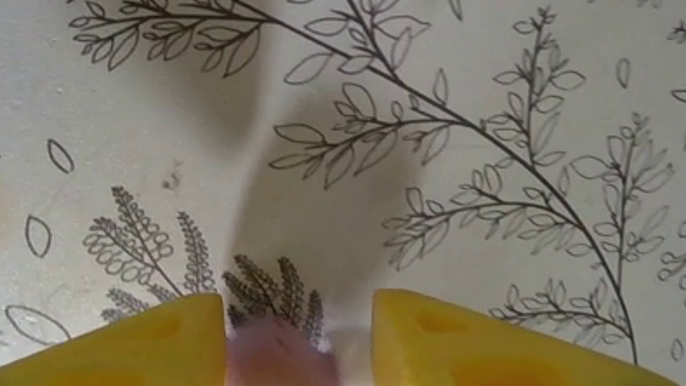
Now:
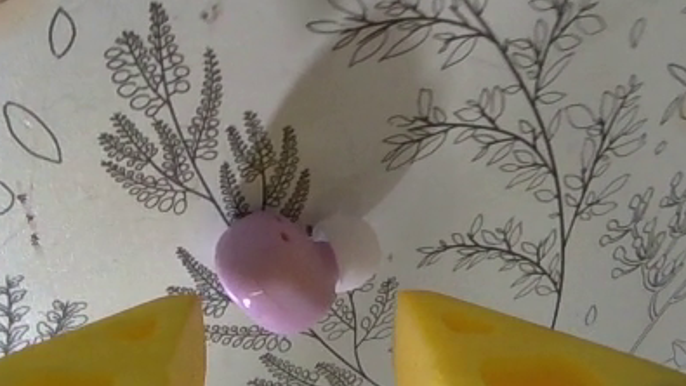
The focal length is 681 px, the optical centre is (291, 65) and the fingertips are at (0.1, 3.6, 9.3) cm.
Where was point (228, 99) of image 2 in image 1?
[214, 250]
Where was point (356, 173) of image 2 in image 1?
[366, 281]
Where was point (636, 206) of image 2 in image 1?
out of view
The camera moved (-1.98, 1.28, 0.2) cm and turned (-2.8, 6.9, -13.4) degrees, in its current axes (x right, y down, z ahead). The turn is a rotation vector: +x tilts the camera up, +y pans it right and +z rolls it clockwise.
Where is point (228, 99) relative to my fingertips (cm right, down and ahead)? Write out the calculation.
Same point in image 1: (214, 250)
Lens distortion: small
Without the rotation = (214, 250) rotated by (2.8, -6.9, 13.4) degrees = (94, 186)
Disparity in x = 94 - 228 = -134 px
Pixels from centre = 94 - 291 = -197 px
Depth = (focal length * move right - pixels from centre * move ahead) / disparity = (681 * (-1.98) - (-197) * 0.2) / (-134) = (-1348.38 - (-39.4)) / (-134) = -1308.98 / (-134) = 9.8 cm
Right of the camera = (x - centre x) * depth / focal length = (228 - 291) * 9.8 / 681 = -0.9 cm
Down from the camera = (y - centre y) * depth / focal length = (99 - 65) * 9.8 / 681 = 0.5 cm
Offset = (right, down, depth) - fingertips = (-0.9, 0.5, 9.8) - (0.1, 3.6, 9.3) = (-1.0, -3.1, 0.5) cm
Would the fingertips close on that exact spot? no
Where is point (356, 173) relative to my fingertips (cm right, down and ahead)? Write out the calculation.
Same point in image 1: (366, 281)
Lens distortion: small
Without the rotation = (366, 281) rotated by (2.8, -6.9, 13.4) degrees = (237, 247)
Disparity in x = 237 - 356 = -119 px
Pixels from centre = 237 - 291 = -54 px
Depth = (focal length * move right - pixels from centre * move ahead) / disparity = (681 * (-1.98) - (-54) * 0.2) / (-119) = (-1348.38 - (-10.8)) / (-119) = -1337.58 / (-119) = 11.2 cm
Right of the camera = (x - centre x) * depth / focal length = (356 - 291) * 11.2 / 681 = 1.1 cm
Down from the camera = (y - centre y) * depth / focal length = (173 - 65) * 11.2 / 681 = 1.8 cm
Offset = (right, down, depth) - fingertips = (1.1, 1.8, 11.2) - (0.1, 3.6, 9.3) = (1.0, -1.8, 1.9) cm
Would the fingertips close on that exact spot? no
